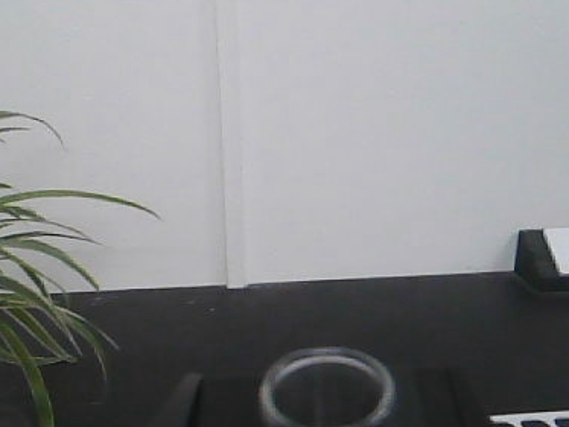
which is nearer, the spot at [446, 365] or the spot at [438, 2] -> spot at [446, 365]
Work out which of the spot at [259, 412] and the spot at [381, 151] is closer to the camera. -> spot at [259, 412]
For the log: distance between the spot at [446, 365] and the spot at [192, 370] (mm)? Leave out the unit. -> 296
Identify the one closer to the camera: the spot at [221, 277] or the spot at [192, 370]. -> spot at [192, 370]
